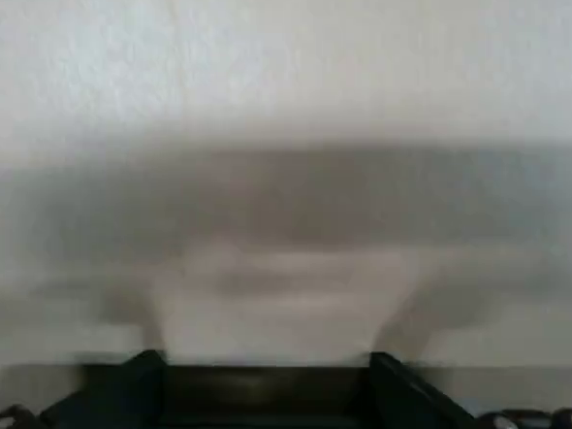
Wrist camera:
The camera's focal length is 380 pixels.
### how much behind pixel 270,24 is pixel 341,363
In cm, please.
Pixel 341,363 is farther by 2.2 centimetres.

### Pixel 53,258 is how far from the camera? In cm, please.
Roughly 12.5 centimetres.

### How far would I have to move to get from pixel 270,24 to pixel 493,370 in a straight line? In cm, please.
Best guess: 13.5 centimetres.

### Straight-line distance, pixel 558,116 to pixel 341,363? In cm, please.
They're about 10.4 centimetres apart.

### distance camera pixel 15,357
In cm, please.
That's 13.4 centimetres.

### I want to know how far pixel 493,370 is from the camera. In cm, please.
Depth: 12.9 centimetres.

